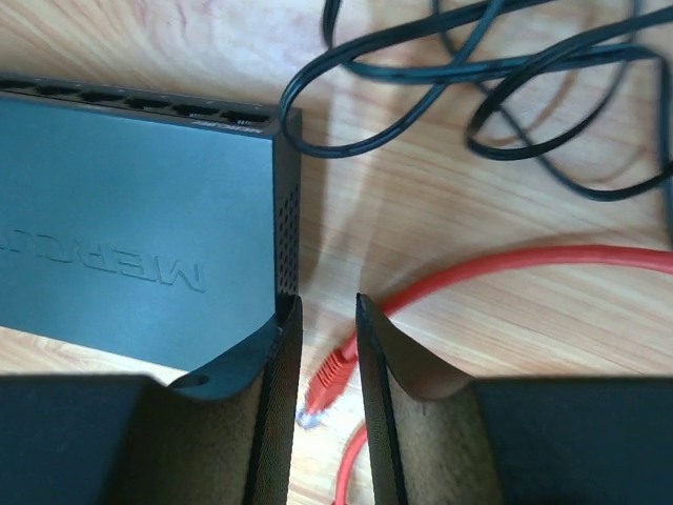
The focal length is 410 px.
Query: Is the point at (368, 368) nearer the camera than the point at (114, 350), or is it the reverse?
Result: the point at (368, 368)
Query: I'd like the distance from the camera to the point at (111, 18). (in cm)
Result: around 12 centimetres
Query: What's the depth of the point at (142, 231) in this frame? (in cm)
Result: around 12 centimetres
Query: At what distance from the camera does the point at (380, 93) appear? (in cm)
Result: around 11 centimetres
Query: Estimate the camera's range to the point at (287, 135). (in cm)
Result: around 10 centimetres
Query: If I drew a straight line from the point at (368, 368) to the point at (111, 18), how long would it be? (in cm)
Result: around 12 centimetres
